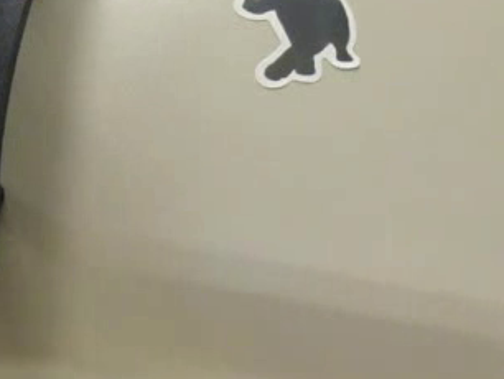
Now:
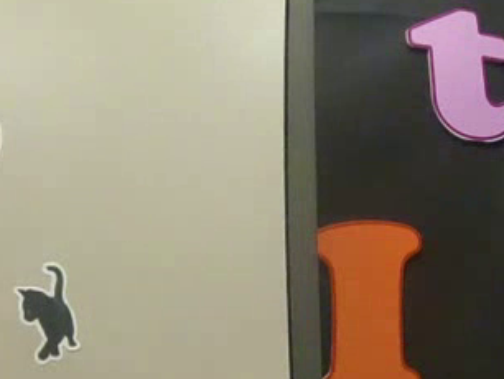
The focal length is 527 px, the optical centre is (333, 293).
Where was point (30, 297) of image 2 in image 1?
out of view
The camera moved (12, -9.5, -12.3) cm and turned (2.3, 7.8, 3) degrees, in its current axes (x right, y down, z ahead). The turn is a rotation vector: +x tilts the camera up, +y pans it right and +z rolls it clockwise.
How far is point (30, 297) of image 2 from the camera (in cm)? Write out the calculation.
Same point in image 1: out of view, so can't triangulate
Estimated depth ≈ 25.0 cm
